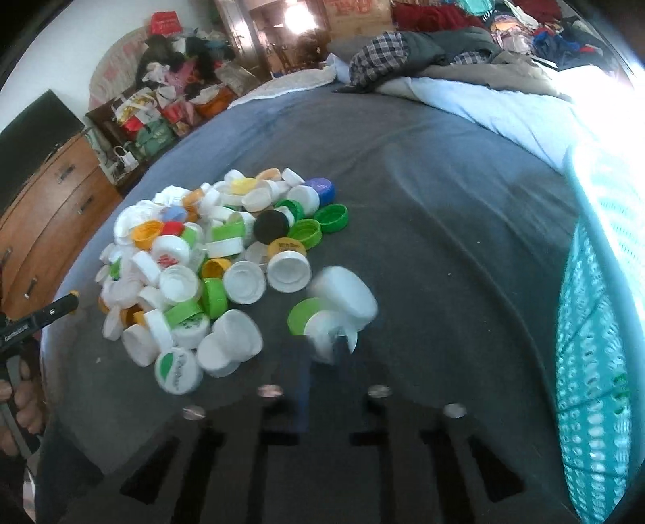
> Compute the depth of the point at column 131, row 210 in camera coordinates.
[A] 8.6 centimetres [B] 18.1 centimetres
[B] 18.1 centimetres
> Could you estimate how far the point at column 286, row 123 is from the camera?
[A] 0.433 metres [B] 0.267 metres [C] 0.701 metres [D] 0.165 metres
[A] 0.433 metres
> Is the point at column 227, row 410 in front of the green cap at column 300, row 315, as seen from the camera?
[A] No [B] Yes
[B] Yes
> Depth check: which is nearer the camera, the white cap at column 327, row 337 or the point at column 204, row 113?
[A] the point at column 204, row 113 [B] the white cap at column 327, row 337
[B] the white cap at column 327, row 337
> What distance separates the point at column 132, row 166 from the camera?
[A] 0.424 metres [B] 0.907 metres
[B] 0.907 metres
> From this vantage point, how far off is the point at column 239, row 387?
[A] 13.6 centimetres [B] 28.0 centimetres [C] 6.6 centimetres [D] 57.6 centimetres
[A] 13.6 centimetres
